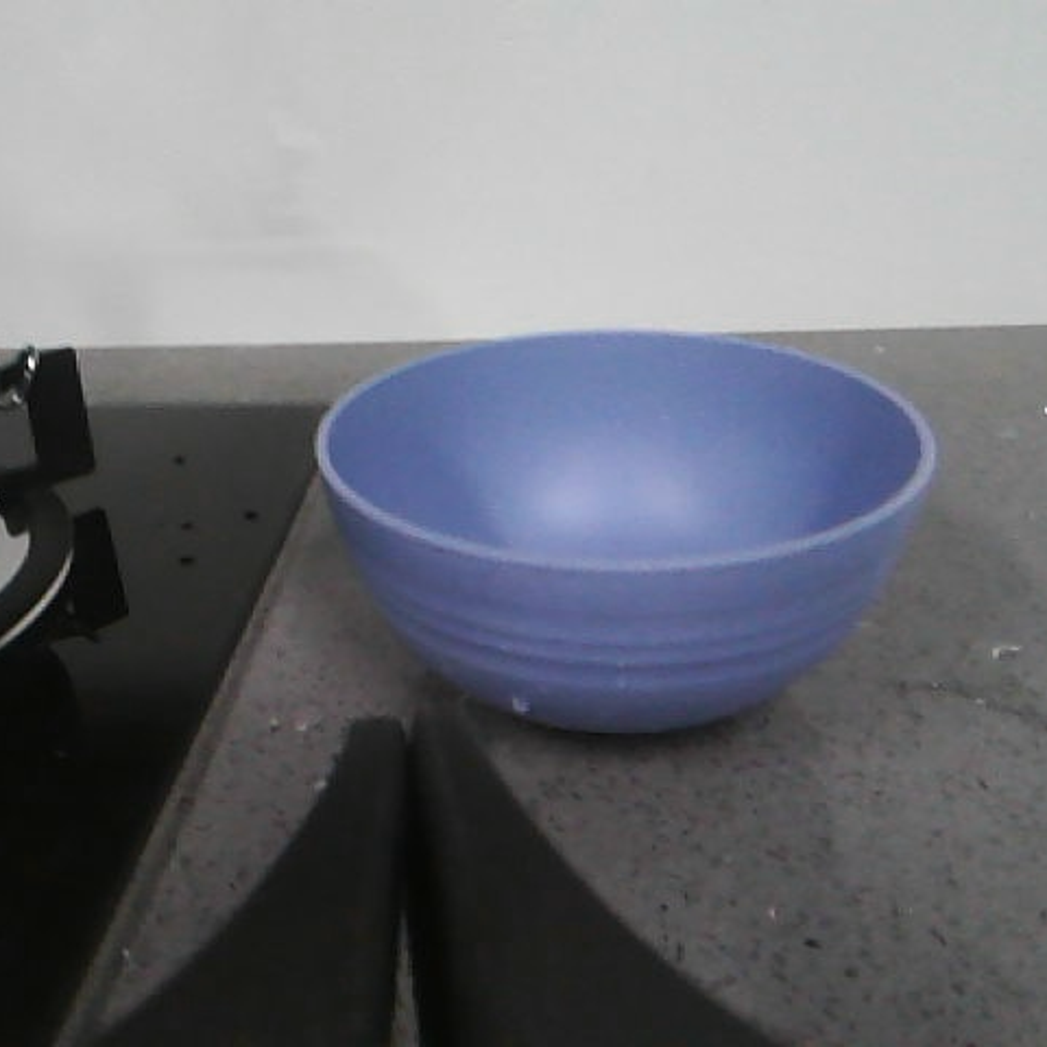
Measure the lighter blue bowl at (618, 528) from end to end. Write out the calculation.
Physical size: about 12.3 cm
Opposite edges: (341, 531), (906, 531)
Apparent size = 906 - 341 = 565 px
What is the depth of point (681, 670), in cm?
22.4
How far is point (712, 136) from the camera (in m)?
0.52
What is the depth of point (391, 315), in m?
0.57
